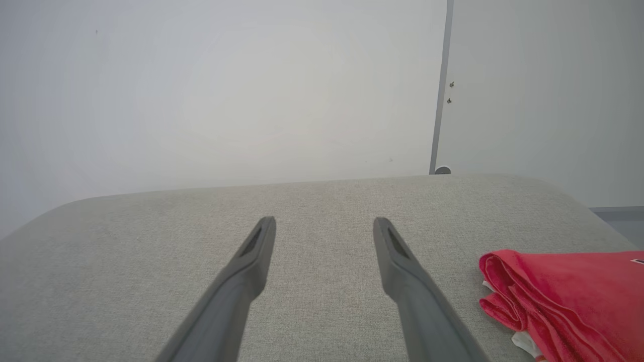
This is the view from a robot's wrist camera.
which nearer the red shirt at pixel (568, 296) or pixel (302, 174) = The red shirt at pixel (568, 296).
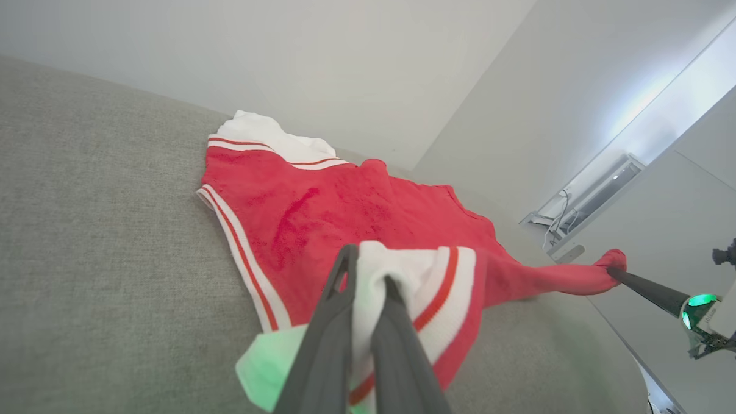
which nearer pixel (37, 350) or the pale wall at pixel (278, 53) = Pixel (37, 350).
